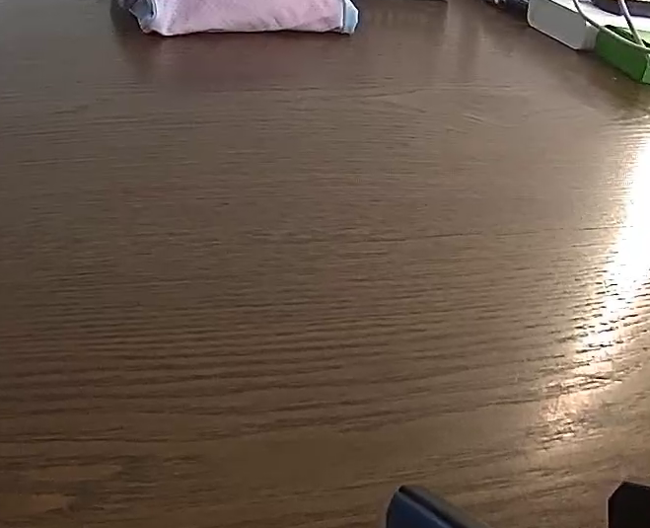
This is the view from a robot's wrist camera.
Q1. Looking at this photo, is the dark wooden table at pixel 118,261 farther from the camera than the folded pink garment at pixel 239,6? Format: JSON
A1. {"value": false}

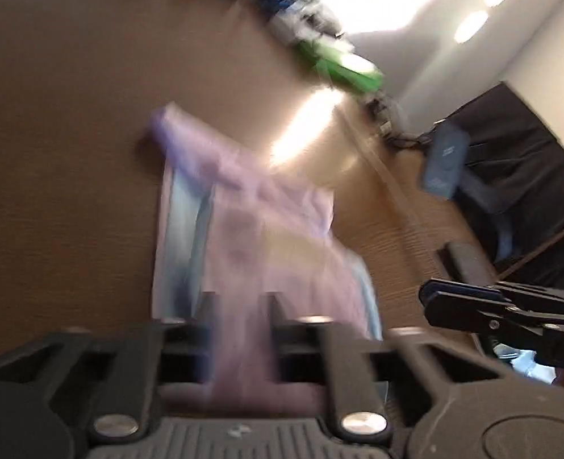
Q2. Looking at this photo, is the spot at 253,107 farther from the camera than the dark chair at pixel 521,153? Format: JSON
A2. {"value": false}

